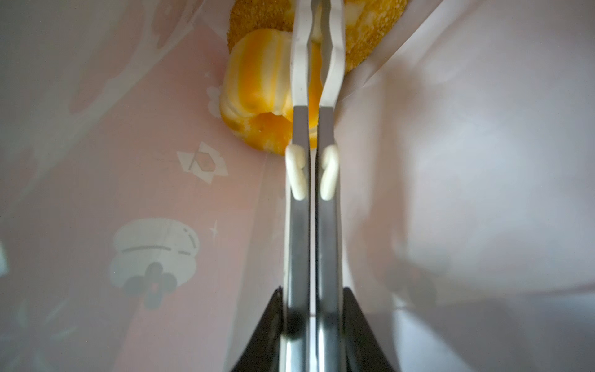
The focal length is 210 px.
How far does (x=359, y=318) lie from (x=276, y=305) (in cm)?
3.0

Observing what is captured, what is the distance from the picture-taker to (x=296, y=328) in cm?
7.4

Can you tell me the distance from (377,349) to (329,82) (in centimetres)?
10.0

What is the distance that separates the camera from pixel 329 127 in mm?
95

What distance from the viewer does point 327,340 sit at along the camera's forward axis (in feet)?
0.242

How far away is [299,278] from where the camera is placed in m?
0.078

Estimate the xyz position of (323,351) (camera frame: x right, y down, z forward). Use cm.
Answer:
(0.4, 5.6, 7.3)

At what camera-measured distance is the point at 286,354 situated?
0.071 m

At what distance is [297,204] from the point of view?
8.4 centimetres

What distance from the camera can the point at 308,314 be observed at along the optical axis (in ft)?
0.255

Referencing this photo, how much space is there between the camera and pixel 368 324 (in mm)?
66

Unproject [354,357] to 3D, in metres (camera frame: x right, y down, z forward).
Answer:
(0.012, 0.045, 0.056)

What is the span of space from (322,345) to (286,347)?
13mm

